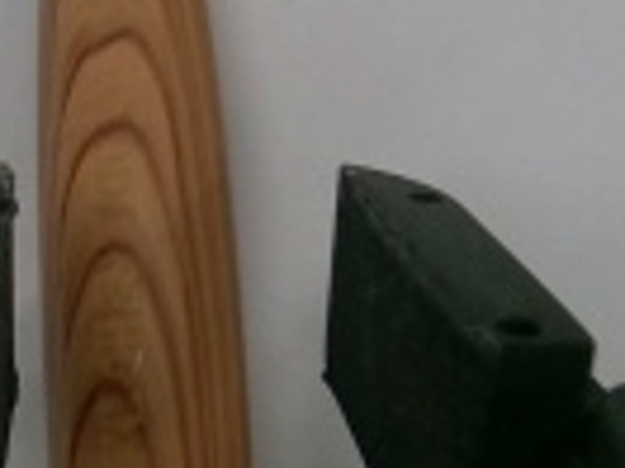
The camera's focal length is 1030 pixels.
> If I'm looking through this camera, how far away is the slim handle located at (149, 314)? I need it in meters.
The slim handle located at (149, 314) sits about 0.096m away.
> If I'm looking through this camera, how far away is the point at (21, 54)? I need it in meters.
The point at (21, 54) sits about 0.132m away.
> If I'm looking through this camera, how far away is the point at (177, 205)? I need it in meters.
The point at (177, 205) sits about 0.098m away.
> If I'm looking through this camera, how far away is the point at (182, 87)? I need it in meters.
The point at (182, 87) sits about 0.101m away.
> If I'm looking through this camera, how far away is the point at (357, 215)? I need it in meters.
The point at (357, 215) sits about 0.095m away.
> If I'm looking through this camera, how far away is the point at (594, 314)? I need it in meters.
The point at (594, 314) sits about 0.135m away.
